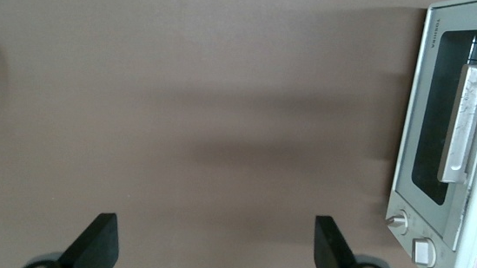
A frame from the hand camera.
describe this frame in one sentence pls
A pale toaster-oven-like appliance with a dark window, a handle and knobs sits at the right edge of a plain brownish surface, with two dark gripper fingers at the bottom.
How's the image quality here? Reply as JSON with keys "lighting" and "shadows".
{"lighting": "dim, warm", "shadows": "soft"}
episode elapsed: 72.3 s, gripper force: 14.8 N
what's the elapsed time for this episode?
The elapsed time is 72.3 s.
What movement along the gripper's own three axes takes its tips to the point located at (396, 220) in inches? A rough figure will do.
9 right; 7 down; 13 forward
